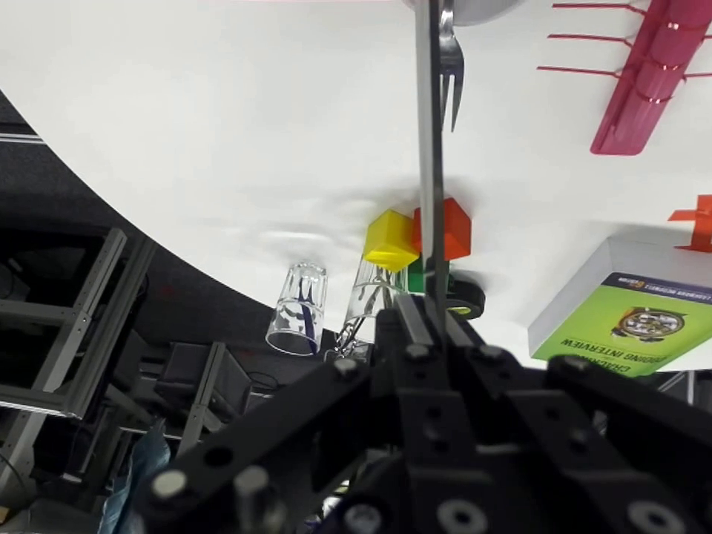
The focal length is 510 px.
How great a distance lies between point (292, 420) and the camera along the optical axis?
10.1 centimetres

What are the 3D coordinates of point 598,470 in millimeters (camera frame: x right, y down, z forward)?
(38, 32, 82)

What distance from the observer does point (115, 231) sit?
2.138 meters

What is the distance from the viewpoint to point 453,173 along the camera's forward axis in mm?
548

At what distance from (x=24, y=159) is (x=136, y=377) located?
1954 millimetres

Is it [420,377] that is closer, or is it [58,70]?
[420,377]

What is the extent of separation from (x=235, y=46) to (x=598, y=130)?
335mm

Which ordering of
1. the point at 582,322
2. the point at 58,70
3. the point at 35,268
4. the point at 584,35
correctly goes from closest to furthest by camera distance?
1. the point at 584,35
2. the point at 58,70
3. the point at 582,322
4. the point at 35,268

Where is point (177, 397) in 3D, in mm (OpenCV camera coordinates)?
(-1101, 808, 3062)

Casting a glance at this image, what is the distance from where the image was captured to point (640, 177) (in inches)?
20.37

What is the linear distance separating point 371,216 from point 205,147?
21.2 cm

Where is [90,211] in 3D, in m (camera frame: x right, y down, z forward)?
(-1.111, -0.232, 2.054)

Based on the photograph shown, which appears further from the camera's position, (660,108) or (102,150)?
(102,150)

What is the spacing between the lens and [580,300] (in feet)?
2.115

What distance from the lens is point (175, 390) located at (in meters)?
2.993

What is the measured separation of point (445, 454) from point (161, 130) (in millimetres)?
550

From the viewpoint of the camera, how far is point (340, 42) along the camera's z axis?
43.1 cm

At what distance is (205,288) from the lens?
2.592 meters

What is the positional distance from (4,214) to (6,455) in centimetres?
102.8

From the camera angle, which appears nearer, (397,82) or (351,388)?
(351,388)

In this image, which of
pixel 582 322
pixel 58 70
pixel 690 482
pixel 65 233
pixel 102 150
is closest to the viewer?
pixel 690 482

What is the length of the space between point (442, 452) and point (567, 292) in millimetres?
650

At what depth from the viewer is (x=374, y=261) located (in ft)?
2.038
